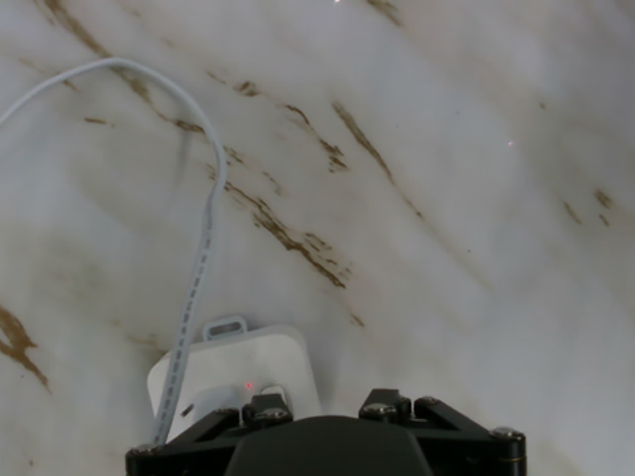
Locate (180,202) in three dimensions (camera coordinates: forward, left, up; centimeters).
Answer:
(30.5, 6.9, 1.8)

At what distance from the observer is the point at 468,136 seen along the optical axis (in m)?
0.300

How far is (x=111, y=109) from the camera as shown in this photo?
0.304m

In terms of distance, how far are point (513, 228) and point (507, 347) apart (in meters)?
0.061

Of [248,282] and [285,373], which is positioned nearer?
[285,373]

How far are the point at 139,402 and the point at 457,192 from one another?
19.5cm

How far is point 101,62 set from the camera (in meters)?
0.301

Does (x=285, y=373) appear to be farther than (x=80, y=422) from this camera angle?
No

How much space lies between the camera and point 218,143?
0.303 meters

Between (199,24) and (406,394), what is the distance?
214 millimetres

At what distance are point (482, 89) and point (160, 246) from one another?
0.180 m

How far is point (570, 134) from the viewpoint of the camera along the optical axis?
0.981ft

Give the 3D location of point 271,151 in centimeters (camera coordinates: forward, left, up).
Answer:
(30.3, 2.3, 4.4)

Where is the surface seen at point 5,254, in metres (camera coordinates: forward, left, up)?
(0.307, 0.158, -0.008)

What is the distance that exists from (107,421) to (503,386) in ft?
0.669

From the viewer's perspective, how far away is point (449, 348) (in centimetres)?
30.5

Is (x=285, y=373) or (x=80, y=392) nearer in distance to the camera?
(x=285, y=373)

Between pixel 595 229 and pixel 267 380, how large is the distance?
0.591ft

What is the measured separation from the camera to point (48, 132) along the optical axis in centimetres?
30.5

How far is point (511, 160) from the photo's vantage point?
300mm

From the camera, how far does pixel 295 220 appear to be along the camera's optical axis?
0.304 metres
